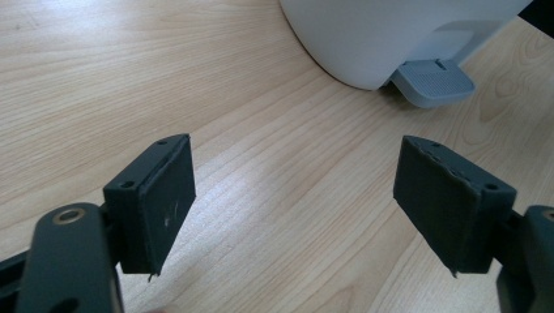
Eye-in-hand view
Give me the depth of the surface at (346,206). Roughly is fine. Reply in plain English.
Maybe 18 centimeters.
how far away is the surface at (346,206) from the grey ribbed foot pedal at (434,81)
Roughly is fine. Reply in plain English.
Approximately 13 centimeters.
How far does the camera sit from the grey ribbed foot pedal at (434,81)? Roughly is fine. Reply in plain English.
Around 22 centimeters.
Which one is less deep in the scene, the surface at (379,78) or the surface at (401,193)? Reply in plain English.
The surface at (401,193), by the look of it.
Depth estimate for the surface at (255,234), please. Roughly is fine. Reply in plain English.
The depth is 15 centimeters.
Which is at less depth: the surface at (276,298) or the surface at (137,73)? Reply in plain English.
The surface at (276,298), by the look of it.
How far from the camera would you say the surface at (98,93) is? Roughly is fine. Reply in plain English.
Estimated at 18 centimeters.
